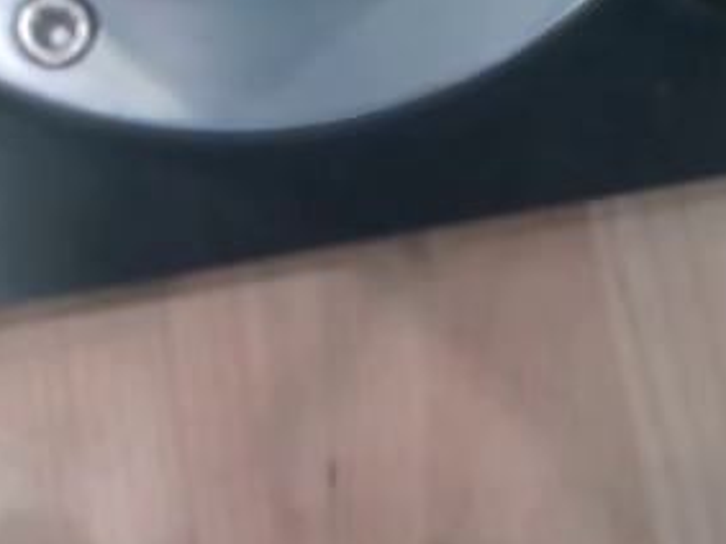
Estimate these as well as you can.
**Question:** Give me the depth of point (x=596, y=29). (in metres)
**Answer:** Somewhere near 0.167 metres.

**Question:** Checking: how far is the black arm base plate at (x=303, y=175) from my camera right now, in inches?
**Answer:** Around 6.4 inches.

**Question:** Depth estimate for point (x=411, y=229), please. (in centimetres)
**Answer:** I'd estimate 17.4 centimetres.

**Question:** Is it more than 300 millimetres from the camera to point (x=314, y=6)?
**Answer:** Nope

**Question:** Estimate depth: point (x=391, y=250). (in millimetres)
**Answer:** 181 millimetres or so.

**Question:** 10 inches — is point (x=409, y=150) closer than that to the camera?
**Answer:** Yep

